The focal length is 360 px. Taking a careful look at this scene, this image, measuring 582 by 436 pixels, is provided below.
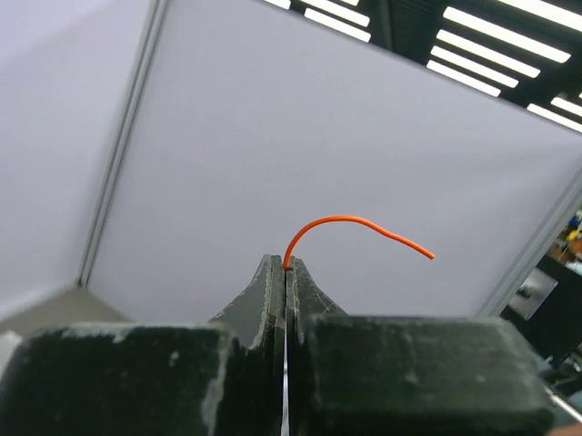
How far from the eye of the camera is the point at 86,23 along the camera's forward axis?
29.10 inches

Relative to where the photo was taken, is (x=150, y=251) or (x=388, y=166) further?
(x=150, y=251)

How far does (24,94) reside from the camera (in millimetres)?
692

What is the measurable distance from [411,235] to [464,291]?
17.3 centimetres

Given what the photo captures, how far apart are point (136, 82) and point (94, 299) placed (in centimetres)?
63.7

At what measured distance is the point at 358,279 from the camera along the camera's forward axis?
86.9cm

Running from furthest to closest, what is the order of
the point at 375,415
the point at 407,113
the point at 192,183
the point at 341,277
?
the point at 192,183
the point at 341,277
the point at 407,113
the point at 375,415

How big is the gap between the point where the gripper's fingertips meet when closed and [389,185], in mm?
704

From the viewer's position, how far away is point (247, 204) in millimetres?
914

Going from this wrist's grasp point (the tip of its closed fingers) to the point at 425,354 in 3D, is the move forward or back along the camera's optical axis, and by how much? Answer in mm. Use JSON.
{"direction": "back", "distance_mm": 117}

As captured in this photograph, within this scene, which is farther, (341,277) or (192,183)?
(192,183)

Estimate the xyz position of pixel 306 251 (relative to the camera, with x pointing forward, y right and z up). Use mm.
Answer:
(892, 37, -78)

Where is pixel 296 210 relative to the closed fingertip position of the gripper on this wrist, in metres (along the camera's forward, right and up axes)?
(0.732, 0.016, 0.042)

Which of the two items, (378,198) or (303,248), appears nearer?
(378,198)

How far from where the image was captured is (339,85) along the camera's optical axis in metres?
0.801

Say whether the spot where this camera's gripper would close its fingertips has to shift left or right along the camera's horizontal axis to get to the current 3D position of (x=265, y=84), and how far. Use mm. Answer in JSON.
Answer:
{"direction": "left", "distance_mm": 61}

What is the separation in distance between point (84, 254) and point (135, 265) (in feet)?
0.586

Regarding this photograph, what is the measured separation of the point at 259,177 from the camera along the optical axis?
0.892 meters

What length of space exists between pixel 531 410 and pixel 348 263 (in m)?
0.852

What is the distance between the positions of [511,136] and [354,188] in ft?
1.108

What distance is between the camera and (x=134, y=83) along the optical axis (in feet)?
3.045

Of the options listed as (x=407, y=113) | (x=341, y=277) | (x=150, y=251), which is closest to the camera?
(x=407, y=113)

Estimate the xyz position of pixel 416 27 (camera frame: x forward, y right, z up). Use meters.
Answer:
(3.384, 1.187, 1.843)

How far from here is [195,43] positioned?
87.8 cm

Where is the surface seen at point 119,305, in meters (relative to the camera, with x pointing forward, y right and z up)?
(1.071, -0.521, -0.259)

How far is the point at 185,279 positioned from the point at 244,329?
3.238 ft

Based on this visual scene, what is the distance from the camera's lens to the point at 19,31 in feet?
2.077
